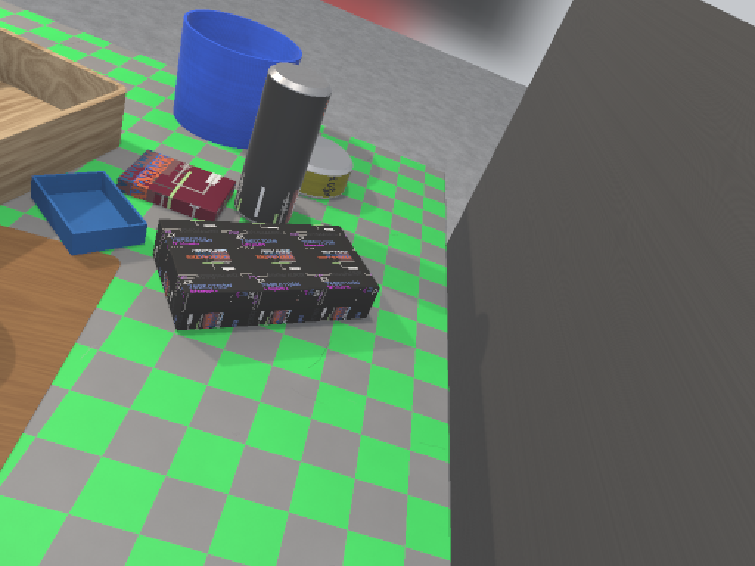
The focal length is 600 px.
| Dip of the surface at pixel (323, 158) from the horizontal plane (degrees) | 0 |
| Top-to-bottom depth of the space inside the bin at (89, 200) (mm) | 17 |
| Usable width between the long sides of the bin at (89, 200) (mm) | 50 |
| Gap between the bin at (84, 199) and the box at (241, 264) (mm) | 14 |
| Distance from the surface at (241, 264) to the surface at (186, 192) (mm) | 126 |
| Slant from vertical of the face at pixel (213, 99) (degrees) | 3 |
